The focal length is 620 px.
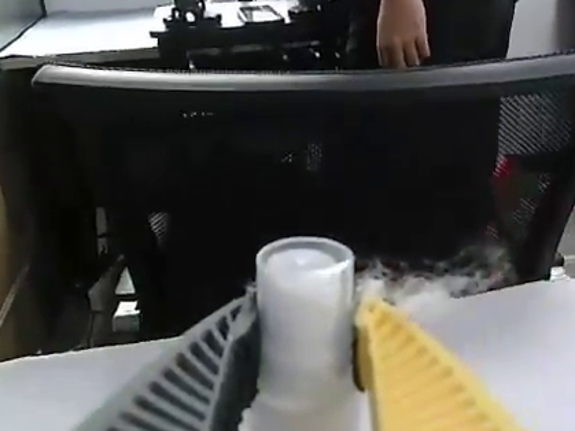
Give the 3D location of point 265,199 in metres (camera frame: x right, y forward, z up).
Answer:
(-0.017, 0.480, 0.012)

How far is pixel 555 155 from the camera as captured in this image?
472 millimetres

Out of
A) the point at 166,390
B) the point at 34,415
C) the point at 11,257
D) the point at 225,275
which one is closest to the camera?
the point at 166,390

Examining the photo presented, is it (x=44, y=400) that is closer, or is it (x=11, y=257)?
(x=44, y=400)

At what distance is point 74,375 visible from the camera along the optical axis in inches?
14.79

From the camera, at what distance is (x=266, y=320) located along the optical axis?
0.397ft

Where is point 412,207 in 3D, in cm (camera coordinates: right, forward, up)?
(9.9, 48.9, 0.6)

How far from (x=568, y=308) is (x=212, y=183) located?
0.263 meters

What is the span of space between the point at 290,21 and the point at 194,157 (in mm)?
674

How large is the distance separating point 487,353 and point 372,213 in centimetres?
15.2

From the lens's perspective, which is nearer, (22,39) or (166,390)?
(166,390)

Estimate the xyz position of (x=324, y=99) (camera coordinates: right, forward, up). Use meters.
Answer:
(0.024, 0.400, 0.075)

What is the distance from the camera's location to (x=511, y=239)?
20.47 inches

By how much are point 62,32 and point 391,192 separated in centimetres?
142.7

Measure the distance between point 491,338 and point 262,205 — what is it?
0.194m

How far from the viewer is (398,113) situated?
436 mm

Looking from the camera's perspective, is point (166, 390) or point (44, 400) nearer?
point (166, 390)

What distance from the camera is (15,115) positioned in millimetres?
1465

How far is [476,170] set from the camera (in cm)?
47.2

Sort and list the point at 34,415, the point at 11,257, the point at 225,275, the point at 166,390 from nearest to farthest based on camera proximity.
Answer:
the point at 166,390 < the point at 34,415 < the point at 225,275 < the point at 11,257

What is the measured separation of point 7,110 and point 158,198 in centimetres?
110.0

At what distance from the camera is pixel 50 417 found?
0.352 metres

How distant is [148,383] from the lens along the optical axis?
0.319 feet
